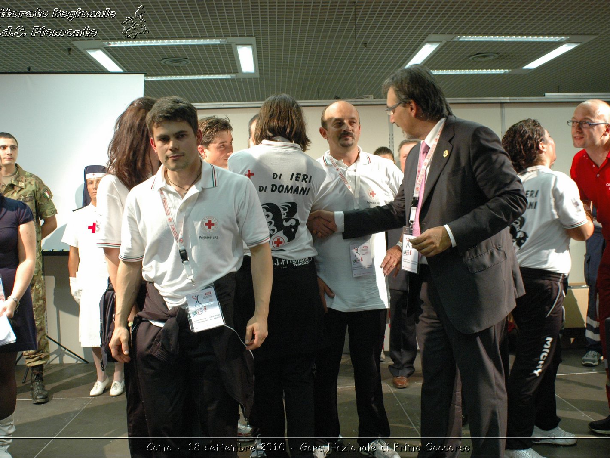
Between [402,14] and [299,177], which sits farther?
[402,14]

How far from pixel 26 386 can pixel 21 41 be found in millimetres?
5052

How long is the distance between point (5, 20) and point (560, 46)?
8.01 m

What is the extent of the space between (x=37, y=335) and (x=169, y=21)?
421 cm

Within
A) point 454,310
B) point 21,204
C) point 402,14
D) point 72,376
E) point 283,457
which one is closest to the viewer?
point 454,310

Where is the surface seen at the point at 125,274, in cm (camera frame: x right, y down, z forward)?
(-65, 17, 172)

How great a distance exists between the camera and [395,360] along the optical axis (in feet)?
11.8

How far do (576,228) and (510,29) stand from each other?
5.44 metres

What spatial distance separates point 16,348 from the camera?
8.28 feet

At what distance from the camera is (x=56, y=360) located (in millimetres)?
4333

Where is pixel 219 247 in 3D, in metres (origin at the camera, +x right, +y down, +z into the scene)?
(-0.30, 0.06, 1.64)

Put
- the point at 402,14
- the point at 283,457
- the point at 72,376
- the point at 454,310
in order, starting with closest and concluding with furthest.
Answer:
the point at 454,310
the point at 283,457
the point at 72,376
the point at 402,14

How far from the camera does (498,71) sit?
882 cm

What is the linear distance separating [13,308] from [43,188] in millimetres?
1658

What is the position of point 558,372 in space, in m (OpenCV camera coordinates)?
(1.94, 1.10, 3.62)

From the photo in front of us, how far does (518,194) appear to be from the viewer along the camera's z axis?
1704 mm

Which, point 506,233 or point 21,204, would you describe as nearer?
point 506,233

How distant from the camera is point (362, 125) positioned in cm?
448

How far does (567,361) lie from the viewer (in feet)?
12.7

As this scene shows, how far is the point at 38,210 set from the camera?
12.7 feet

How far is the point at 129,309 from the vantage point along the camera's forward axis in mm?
1740

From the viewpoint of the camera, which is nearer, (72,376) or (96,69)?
(72,376)

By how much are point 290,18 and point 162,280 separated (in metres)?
5.30
